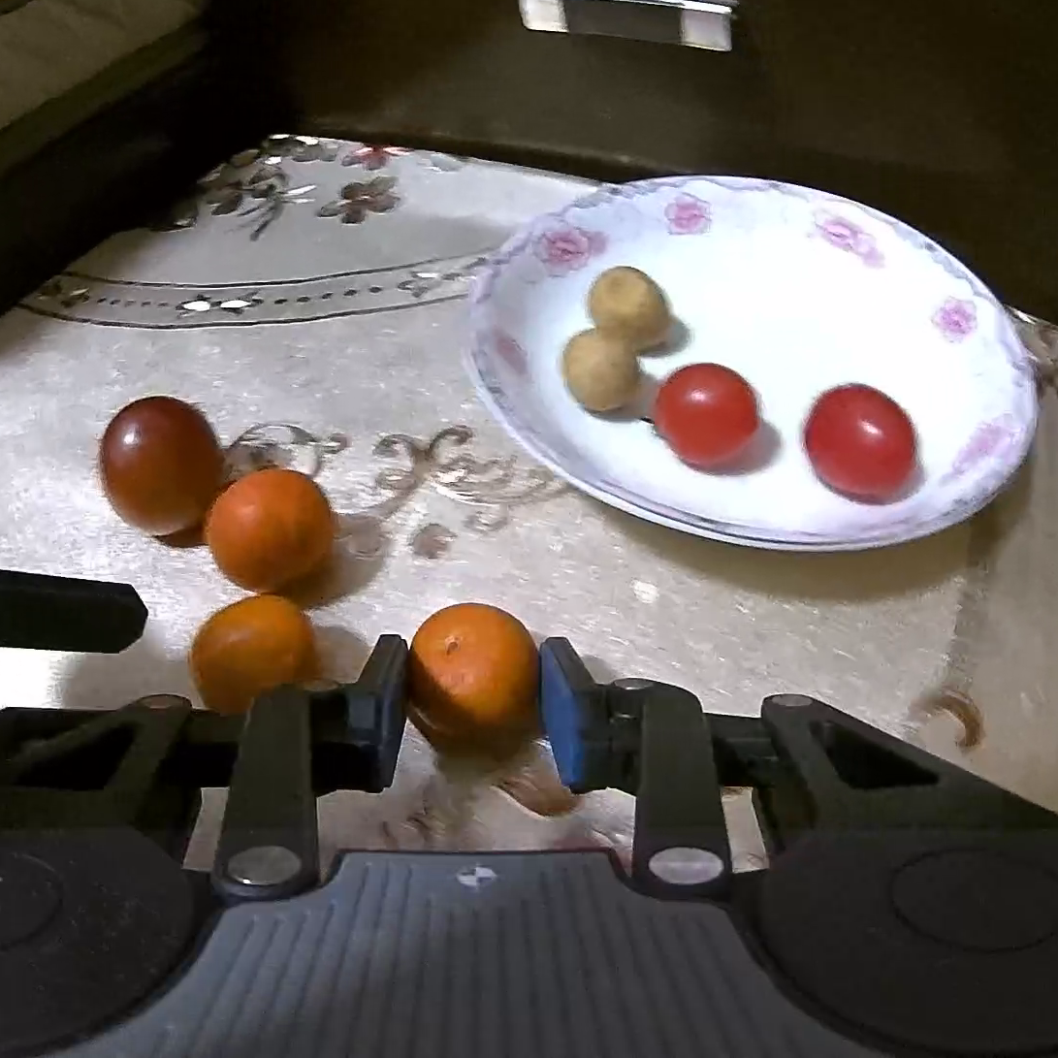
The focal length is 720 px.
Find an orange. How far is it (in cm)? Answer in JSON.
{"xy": [269, 526], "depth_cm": 17.2}
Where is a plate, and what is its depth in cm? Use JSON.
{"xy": [802, 289], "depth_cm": 24.0}
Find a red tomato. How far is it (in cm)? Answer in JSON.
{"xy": [861, 442], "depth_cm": 16.6}
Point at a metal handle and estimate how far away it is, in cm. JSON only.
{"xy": [640, 14], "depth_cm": 23.4}
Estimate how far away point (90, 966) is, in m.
0.04
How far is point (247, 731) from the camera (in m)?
0.08
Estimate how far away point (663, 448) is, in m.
0.20
